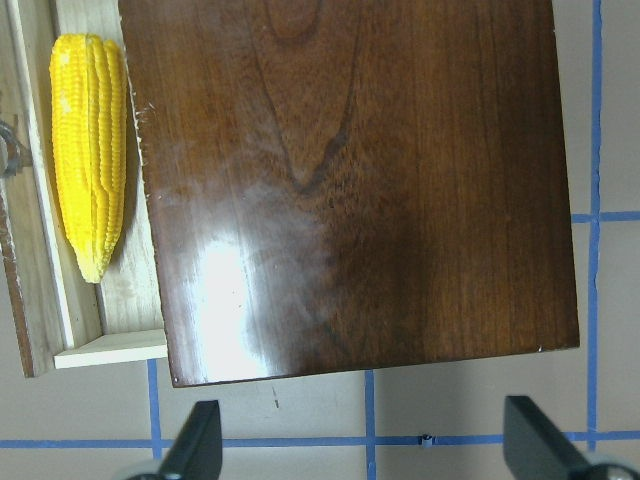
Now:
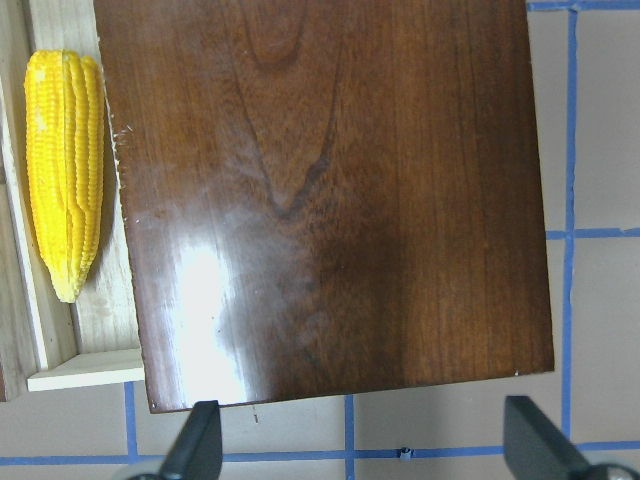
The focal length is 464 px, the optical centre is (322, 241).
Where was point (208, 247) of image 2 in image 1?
[229, 223]
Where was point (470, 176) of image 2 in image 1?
[491, 148]
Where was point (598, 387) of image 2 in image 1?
[626, 374]
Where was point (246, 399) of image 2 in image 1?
[267, 374]
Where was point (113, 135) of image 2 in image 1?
[135, 113]
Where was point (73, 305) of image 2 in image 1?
[98, 286]
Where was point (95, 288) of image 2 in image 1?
[119, 270]
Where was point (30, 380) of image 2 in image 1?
[57, 357]
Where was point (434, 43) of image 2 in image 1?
[454, 14]
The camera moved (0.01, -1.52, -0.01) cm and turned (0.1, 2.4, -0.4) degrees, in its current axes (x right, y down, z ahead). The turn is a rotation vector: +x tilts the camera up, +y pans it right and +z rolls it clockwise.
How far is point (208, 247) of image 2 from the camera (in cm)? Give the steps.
Same point in image 1: (229, 223)
Lens distortion: small
Without the rotation = (229, 223) rotated by (-0.1, -2.4, 0.4) degrees = (209, 223)
Shift in y = 223 − 247 = -24 px
Pixels from centre = 223 − 241 = -18 px
Depth = (focal length × move down − pixels from centre × move ahead) ÷ shift = (464 × (-1.52) − (-18) × (-0.01)) ÷ (-24) = (-705.28 − 0.18) ÷ (-24) = -705.46 ÷ (-24) = 29.4 cm
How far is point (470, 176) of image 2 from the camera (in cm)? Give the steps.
Same point in image 1: (491, 148)
Lens distortion: small
Without the rotation = (491, 148) rotated by (-0.1, -2.4, 0.4) degrees = (470, 151)
Shift in y = 151 − 176 = -25 px
Pixels from centre = 151 − 241 = -90 px
Depth = (focal length × move down − pixels from centre × move ahead) ÷ shift = (464 × (-1.52) − (-90) × (-0.01)) ÷ (-25) = (-705.28 − 0.9) ÷ (-25) = -706.18 ÷ (-25) = 28.2 cm
